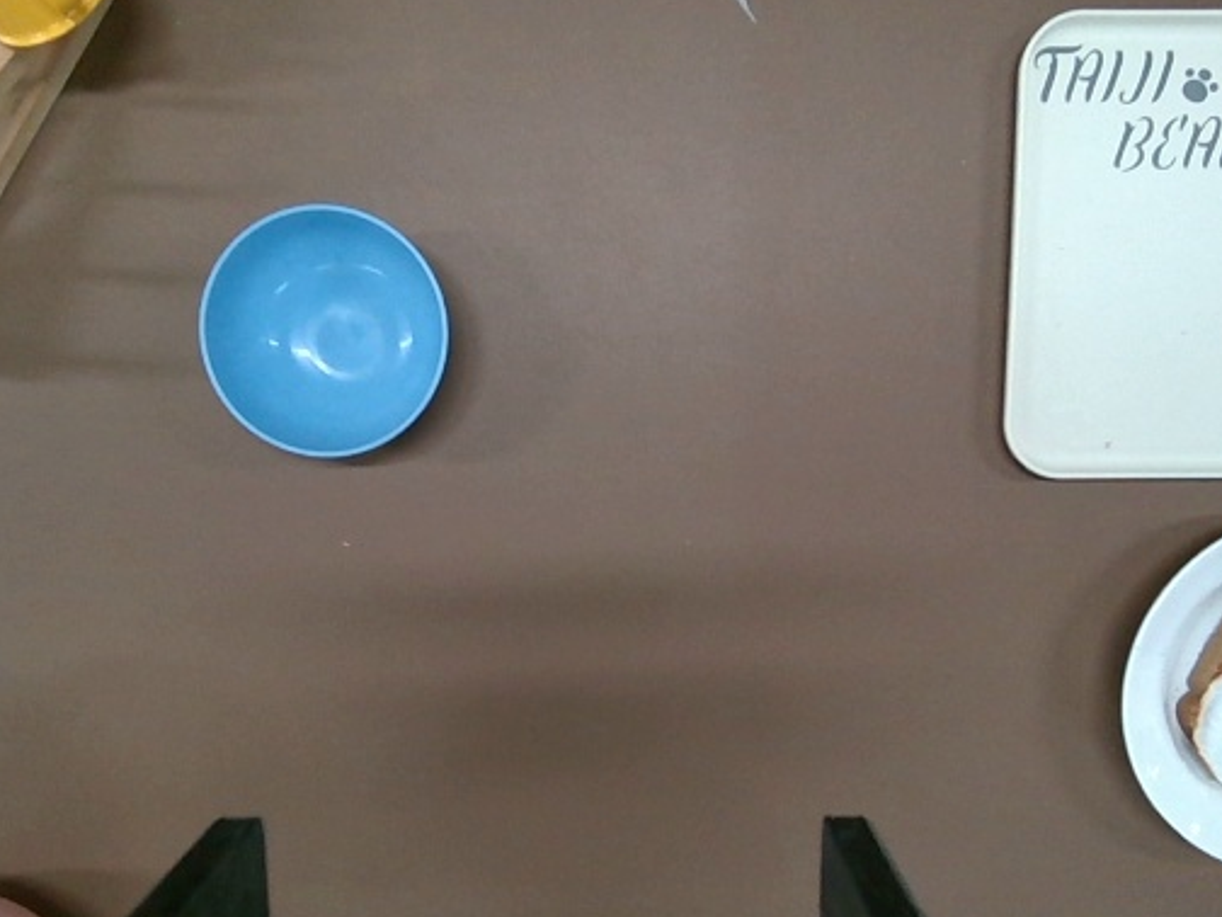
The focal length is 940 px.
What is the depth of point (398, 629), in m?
0.575
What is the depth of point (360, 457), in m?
0.565
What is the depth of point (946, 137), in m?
0.543
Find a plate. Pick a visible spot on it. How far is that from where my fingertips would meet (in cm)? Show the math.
Where the fingertips would meet: pixel (547, 836), depth ≈ 16.4 cm
Plate: pixel (1194, 238), depth ≈ 54.5 cm
Forward = object depth - fingertip depth = 54.5 - 16.4 = 38.1 cm
Right of the fingertips ≈ 35.5 cm
Down from the fingertips ≈ -20.4 cm
Total distance = √(forward² + right² + down²) = √(38.1² + 35.5² + (-20.4)²) = 55.9 cm
